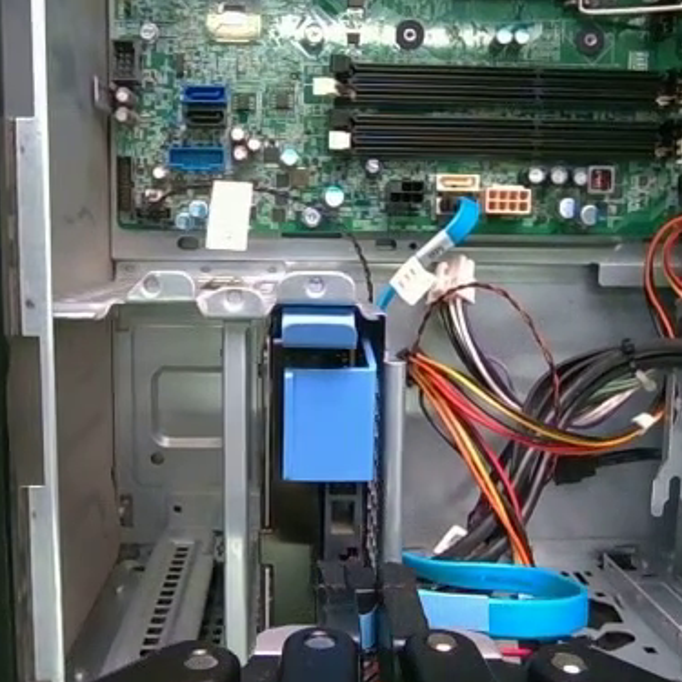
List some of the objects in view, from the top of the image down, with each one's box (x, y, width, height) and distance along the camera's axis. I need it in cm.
1. black RAM slot: [331, 55, 344, 54], 28.4 cm
2. black RAM slot: [347, 115, 331, 47], 28.6 cm
3. blue plastic latch: [280, 307, 78, 44], 15.5 cm
4. blue plastic latch: [282, 340, 96, 142], 16.2 cm
5. blue plastic latch: [404, 553, 185, 87], 15.9 cm

